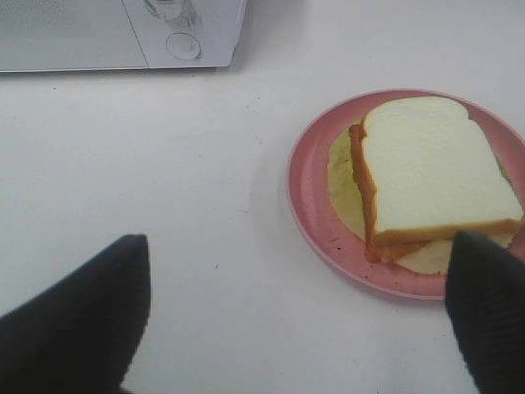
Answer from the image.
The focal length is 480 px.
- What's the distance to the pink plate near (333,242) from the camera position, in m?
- 0.394 metres.
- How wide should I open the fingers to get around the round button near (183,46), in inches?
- 1.4 inches.
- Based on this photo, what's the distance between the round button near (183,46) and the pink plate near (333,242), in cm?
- 26.3 centimetres.
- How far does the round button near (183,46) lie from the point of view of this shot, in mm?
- 510 millimetres.
